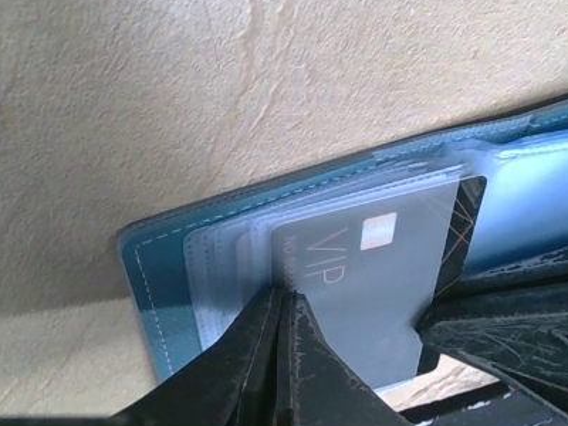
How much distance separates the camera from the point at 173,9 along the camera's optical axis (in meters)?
0.092

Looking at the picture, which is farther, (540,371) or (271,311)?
(540,371)

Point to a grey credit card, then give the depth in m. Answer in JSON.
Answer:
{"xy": [365, 260], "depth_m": 0.151}

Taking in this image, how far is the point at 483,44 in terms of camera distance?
0.127 metres

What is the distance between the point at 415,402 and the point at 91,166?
23.0 cm

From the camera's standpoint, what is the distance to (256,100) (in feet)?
0.369

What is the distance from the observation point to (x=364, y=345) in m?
0.177

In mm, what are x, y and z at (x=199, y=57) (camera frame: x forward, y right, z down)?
(101, -14, -26)

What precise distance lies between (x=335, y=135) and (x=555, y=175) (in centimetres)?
6.3

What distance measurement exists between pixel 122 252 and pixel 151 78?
0.129 feet

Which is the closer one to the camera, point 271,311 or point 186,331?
point 271,311

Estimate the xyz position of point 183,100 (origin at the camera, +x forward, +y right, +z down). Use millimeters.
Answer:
(106, -17, -19)

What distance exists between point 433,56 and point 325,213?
41 mm

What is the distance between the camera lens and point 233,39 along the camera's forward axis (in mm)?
101

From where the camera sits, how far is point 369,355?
18.2cm

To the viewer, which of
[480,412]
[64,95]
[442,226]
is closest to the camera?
[64,95]

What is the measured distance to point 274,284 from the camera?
14.7 centimetres

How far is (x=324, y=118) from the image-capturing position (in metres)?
0.123
